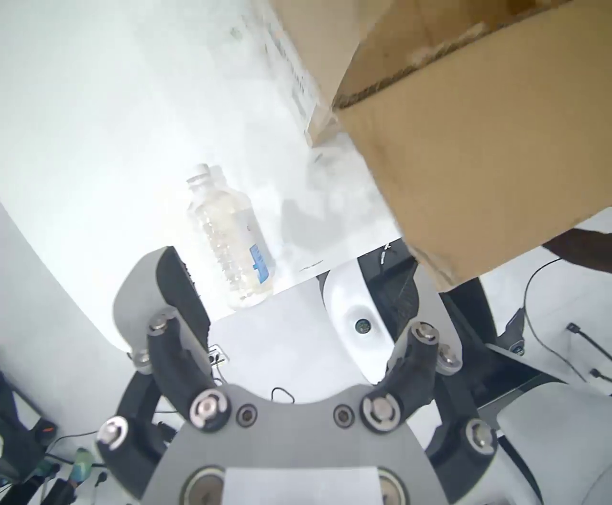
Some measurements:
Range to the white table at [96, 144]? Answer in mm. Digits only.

273

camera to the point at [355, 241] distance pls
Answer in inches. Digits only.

13.0

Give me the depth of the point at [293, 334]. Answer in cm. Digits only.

111.1

